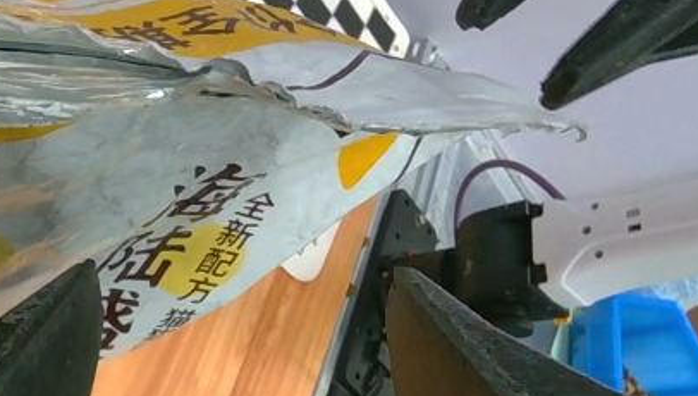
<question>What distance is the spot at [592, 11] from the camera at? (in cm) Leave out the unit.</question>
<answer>75.3</answer>
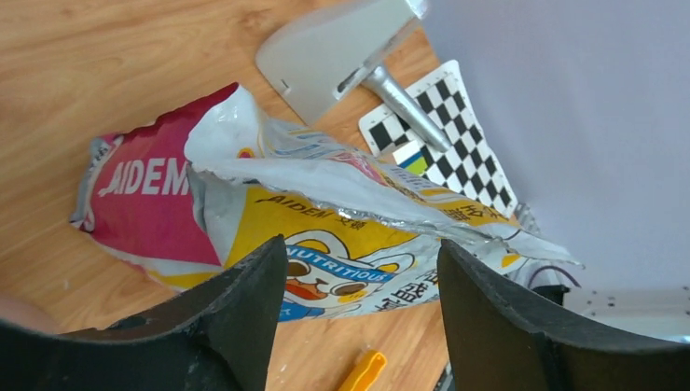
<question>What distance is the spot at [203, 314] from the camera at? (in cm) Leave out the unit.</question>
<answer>7.9</answer>
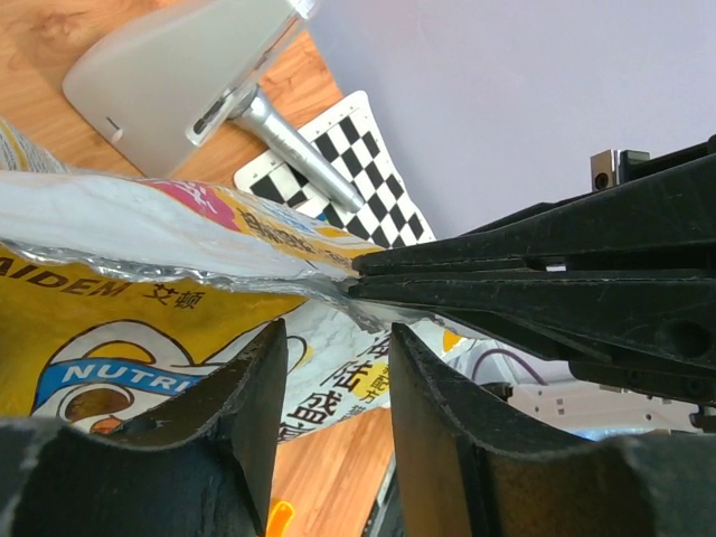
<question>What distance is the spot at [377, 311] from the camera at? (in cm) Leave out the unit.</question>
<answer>14.3</answer>
